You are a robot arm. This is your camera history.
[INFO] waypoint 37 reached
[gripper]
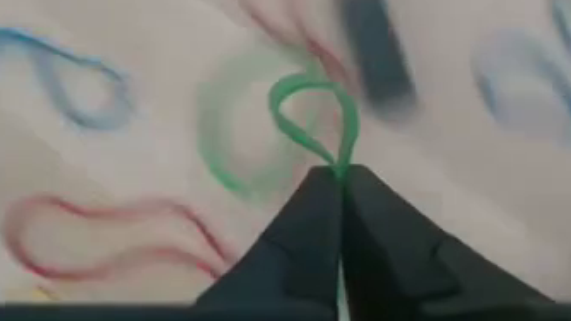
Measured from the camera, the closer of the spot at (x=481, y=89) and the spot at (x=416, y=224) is the spot at (x=416, y=224).
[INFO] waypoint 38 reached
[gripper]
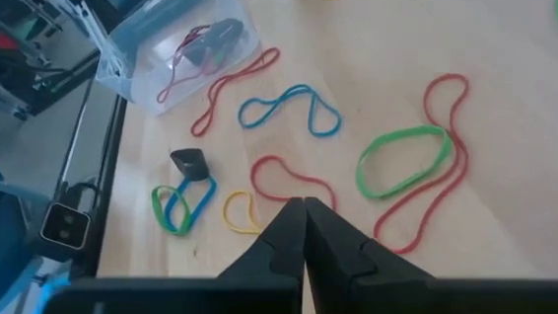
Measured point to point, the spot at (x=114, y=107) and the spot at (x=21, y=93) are 31.1 cm apart.
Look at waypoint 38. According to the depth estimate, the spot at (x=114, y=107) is 50.4 cm from the camera.
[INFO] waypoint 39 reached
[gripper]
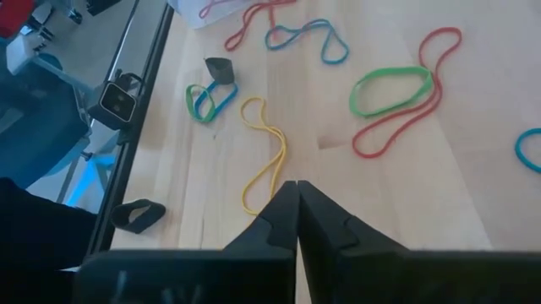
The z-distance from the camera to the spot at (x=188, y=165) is 29.4 cm.
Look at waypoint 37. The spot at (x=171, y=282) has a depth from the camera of 24.3 cm.
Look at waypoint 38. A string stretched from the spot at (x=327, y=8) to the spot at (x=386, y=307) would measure 38.5 cm.
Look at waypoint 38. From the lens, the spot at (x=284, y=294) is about 3.3 cm away.
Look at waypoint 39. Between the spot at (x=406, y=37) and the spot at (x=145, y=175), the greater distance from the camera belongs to the spot at (x=145, y=175).
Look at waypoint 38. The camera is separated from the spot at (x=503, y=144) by 19.8 cm.
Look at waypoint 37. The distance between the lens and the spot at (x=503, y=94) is 24.2 cm.
